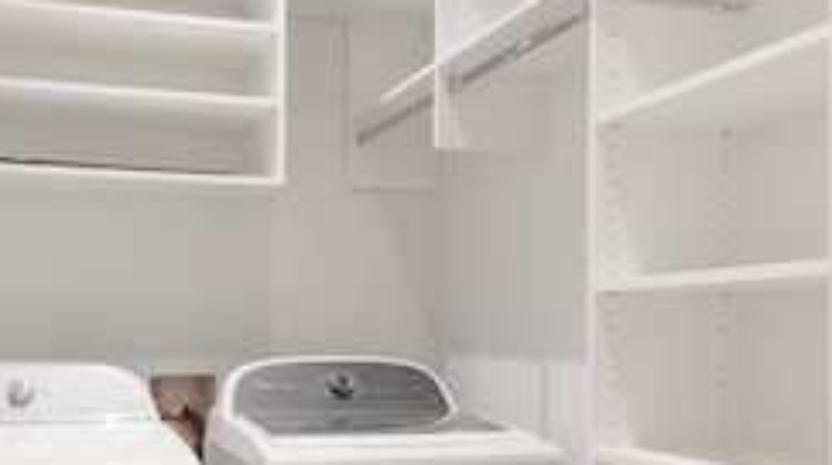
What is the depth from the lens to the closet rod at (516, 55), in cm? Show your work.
Edge pixels: (449, 88), (586, 12)
Physical size parallel to the image plane ≈ 34.5 cm
Size in pixels = √((586 − 449)² + (88 − 12)²) = 157 px
Focal length ≈ 890 px
Depth = focal length × physical size / size in pixels = 890 × 34.5 / 157 = 195.6 cm
